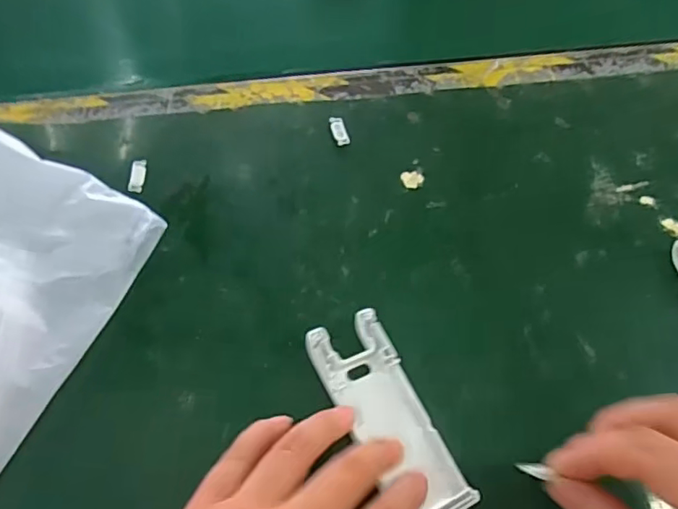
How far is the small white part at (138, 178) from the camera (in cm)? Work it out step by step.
Opposite edges: (140, 160), (134, 193)
Physical size ≈ 2.1 cm
Apparent size = sqrt((140 - 134)^2 + (193 - 160)^2) = 34 px
Focal length ≈ 560 px
Distance = focal length * physical size / apparent size = 560 * 2.1 / 34 = 34.6 cm
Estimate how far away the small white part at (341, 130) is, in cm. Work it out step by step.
Opposite edges: (332, 116), (343, 146)
Physical size ≈ 2.1 cm
Apparent size = sqrt((343 - 332)^2 + (146 - 116)^2) = 32 px
Distance = focal length * physical size / apparent size = 560 * 2.1 / 32 = 36.8 cm
